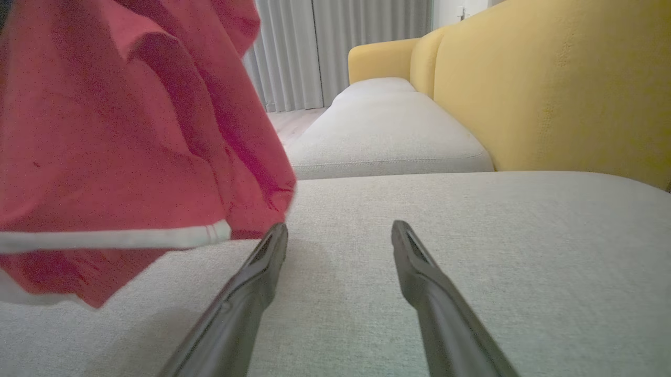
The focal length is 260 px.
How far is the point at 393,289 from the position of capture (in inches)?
8.43

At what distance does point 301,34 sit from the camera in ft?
10.841

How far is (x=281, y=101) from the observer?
379.2 centimetres

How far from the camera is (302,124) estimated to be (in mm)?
2836

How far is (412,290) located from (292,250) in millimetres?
201

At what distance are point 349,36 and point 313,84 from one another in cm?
75.2

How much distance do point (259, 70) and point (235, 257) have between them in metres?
4.004

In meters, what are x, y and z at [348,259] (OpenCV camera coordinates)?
(0.012, 0.048, 0.248)

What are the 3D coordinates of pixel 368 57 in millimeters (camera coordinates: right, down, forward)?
(325, -1531, 2582)

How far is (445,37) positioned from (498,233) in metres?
1.379

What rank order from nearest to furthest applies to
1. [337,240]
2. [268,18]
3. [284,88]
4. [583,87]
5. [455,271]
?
[455,271] < [337,240] < [583,87] < [268,18] < [284,88]

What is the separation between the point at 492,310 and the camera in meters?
0.189

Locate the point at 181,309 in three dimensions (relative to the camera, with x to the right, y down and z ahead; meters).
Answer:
(-0.135, 0.087, 0.223)

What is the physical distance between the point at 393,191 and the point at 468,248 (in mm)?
145

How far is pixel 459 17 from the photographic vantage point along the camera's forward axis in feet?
6.306

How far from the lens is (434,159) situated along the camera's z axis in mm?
608

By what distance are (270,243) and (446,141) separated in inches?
26.07

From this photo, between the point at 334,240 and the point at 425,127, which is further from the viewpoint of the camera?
the point at 425,127

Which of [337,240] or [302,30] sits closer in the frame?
[337,240]

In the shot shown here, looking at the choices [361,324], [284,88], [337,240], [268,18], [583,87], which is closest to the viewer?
[361,324]

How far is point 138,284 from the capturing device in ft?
0.841

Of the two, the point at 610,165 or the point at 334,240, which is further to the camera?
the point at 610,165

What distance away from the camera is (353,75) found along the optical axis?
2.706 m
